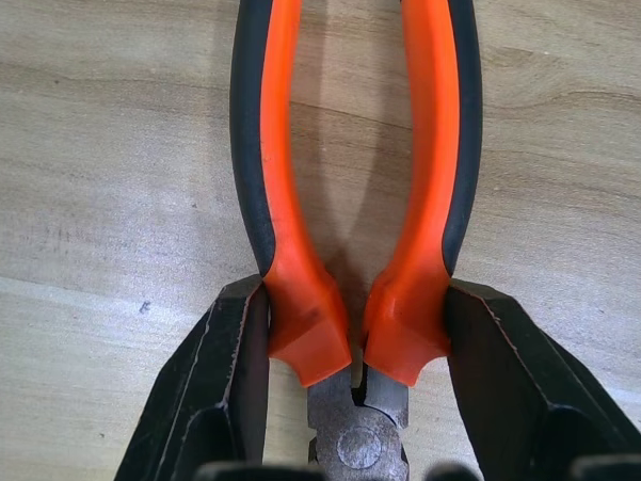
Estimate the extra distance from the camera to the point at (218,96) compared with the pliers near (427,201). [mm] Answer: 24 mm
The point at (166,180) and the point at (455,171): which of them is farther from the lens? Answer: the point at (166,180)
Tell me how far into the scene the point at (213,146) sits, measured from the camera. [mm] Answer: 113 mm
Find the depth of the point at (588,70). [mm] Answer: 112 mm
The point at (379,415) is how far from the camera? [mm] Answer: 96 mm
